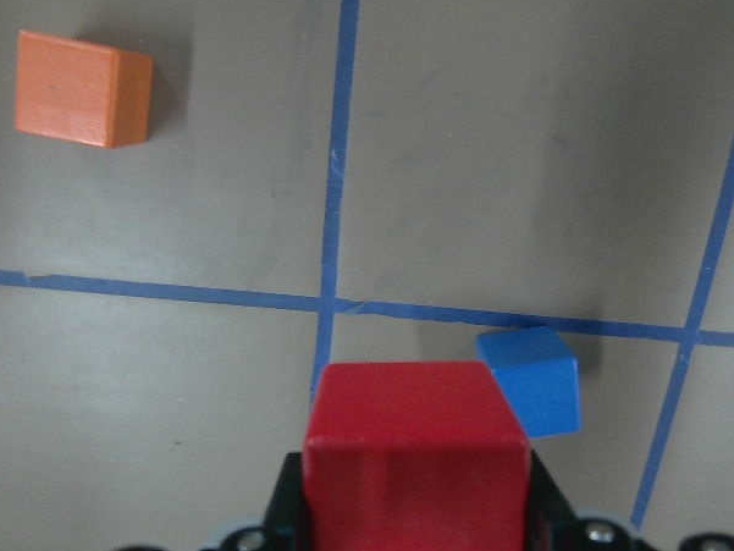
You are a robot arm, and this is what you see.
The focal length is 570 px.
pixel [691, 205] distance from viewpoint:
13.7 in
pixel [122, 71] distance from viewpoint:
11.2 in
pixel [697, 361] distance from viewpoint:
14.8 in
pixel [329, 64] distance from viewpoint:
12.7 in
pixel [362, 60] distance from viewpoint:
12.7 in
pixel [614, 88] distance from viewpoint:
12.9 in
